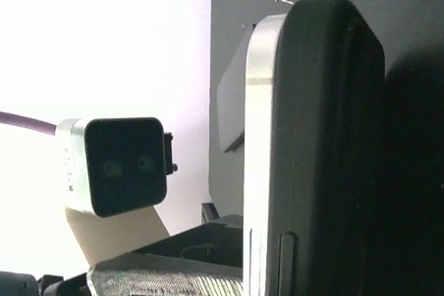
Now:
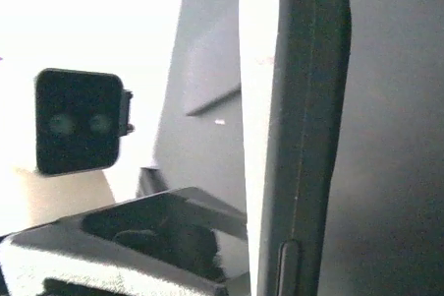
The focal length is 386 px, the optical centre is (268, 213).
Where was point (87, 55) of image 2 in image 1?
[138, 111]
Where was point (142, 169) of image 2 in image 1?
[203, 205]
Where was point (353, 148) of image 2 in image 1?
hidden
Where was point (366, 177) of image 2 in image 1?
hidden
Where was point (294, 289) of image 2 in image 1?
moved
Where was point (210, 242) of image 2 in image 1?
hidden
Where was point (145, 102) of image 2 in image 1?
[195, 143]
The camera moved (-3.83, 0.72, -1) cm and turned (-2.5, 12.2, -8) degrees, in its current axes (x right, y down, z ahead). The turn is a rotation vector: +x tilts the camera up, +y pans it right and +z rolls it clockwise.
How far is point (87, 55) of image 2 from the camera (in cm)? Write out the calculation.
Same point in image 1: (138, 111)
Lens distortion: small
Without the rotation = (138, 111) rotated by (2.5, -12.2, 8) degrees = (55, 56)
Parallax in x = 55 − 87 = -32 px
Pixels from centre = 55 − 268 = -213 px
Depth = (focal length × move right − pixels from centre × move ahead) / parallax = (386 × (-3.83) − (-213) × (-1)) / (-32) = (-1478.38 − 213) / (-32) = -1691.38 / (-32) = 52.9 cm
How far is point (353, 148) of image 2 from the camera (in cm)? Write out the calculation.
Same point in image 1: hidden, so can't triangulate
Depth by eye ≈ 17.8 cm
